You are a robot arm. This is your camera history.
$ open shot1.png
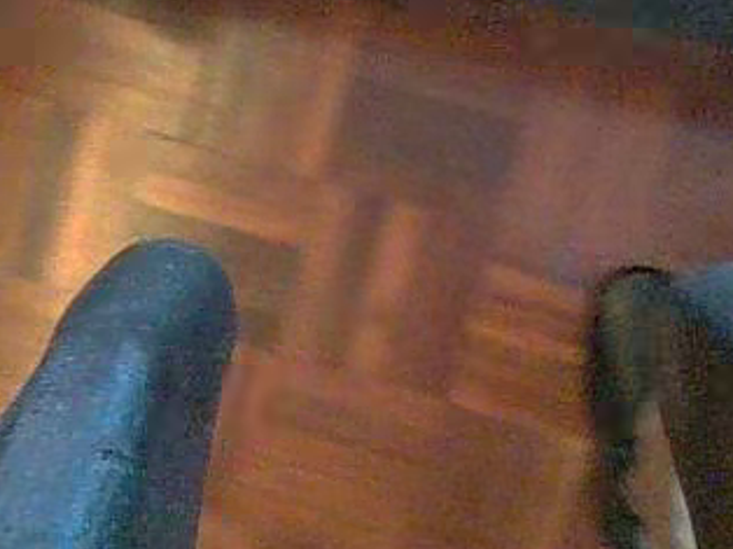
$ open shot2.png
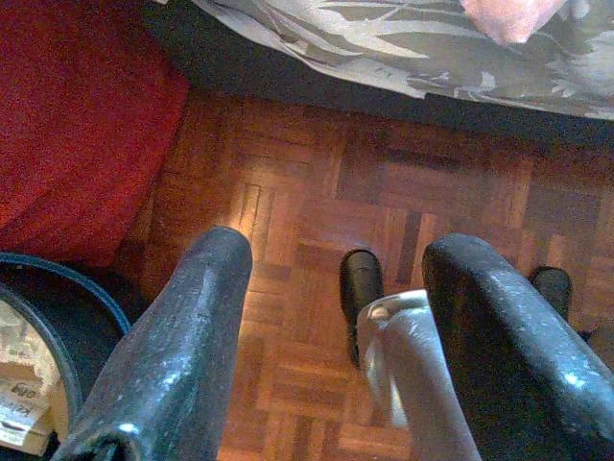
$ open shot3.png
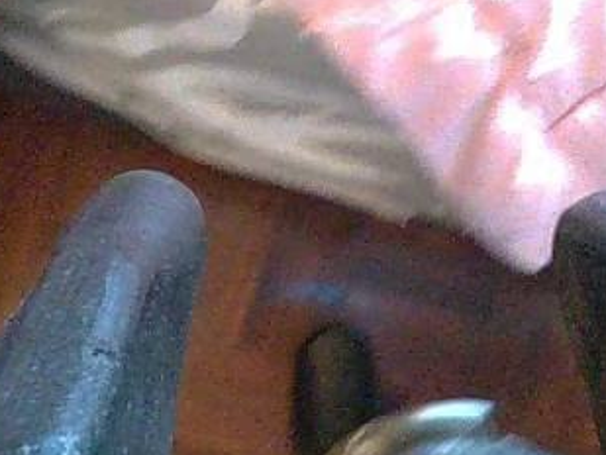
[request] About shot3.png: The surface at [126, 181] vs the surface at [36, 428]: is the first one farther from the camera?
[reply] yes
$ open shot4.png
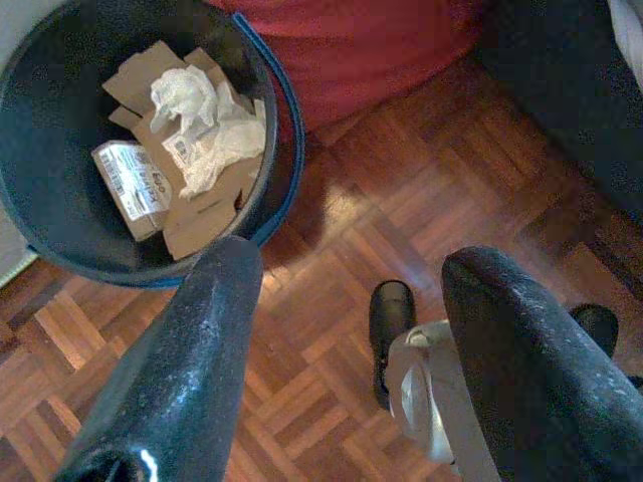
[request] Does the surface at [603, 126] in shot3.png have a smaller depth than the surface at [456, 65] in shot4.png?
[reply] yes
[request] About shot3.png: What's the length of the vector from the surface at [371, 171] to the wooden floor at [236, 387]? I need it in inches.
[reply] 13.0 inches
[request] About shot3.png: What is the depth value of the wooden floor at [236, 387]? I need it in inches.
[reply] 25.8 inches
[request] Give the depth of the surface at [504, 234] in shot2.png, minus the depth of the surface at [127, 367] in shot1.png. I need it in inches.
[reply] 23.1 inches
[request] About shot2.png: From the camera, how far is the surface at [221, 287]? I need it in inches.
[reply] 2.8 inches
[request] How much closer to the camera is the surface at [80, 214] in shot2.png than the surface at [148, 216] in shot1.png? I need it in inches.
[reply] 7.2 inches
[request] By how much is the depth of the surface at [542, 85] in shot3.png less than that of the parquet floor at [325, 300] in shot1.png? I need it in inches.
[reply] 16.2 inches
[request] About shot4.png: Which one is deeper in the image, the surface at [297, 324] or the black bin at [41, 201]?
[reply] the surface at [297, 324]
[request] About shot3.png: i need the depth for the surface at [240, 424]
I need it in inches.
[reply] 25.7 inches
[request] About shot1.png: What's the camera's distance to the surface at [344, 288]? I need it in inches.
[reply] 26.2 inches
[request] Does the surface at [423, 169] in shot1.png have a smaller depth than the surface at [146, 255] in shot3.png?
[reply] no
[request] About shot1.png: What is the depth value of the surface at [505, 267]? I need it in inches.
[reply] 25.9 inches
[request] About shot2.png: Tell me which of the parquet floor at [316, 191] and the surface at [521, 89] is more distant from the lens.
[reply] the parquet floor at [316, 191]
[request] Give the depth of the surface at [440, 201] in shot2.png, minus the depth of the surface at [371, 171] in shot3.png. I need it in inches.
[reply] 10.9 inches
